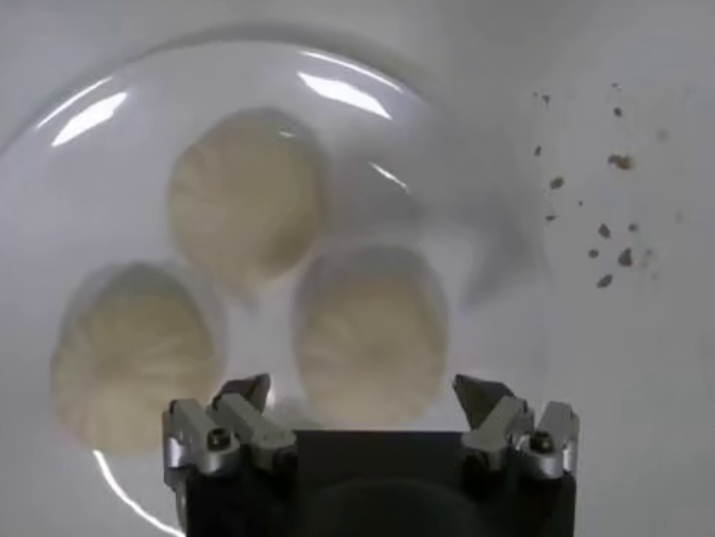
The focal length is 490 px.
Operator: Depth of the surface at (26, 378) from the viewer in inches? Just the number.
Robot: 10
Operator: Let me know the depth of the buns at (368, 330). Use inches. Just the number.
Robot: 11
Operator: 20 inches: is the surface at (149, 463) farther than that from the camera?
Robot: No
